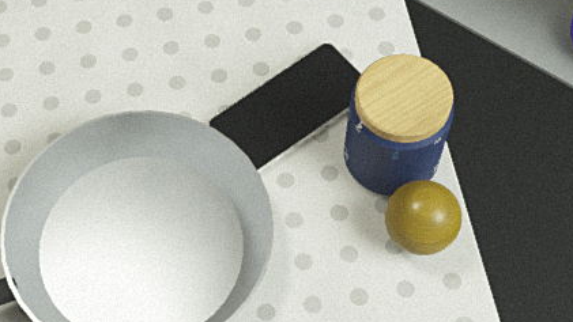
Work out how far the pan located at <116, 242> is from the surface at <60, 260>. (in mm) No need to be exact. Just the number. 53
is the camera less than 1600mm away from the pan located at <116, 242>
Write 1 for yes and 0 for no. 1
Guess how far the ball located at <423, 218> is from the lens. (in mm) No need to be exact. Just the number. 962
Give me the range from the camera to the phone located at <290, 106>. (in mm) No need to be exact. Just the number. 1076
